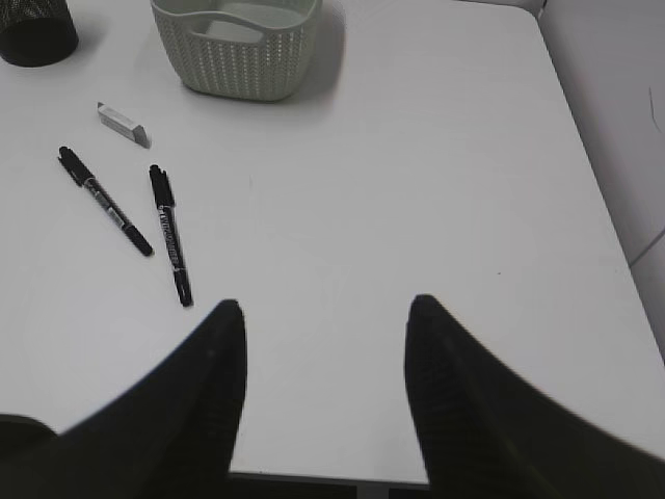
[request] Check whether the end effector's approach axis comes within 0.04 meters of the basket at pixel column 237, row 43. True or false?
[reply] False.
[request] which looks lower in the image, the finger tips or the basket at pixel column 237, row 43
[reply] The finger tips.
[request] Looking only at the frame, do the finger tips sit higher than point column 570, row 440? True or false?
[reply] True.
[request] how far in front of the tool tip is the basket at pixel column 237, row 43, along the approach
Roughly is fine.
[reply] Approximately 15 inches.
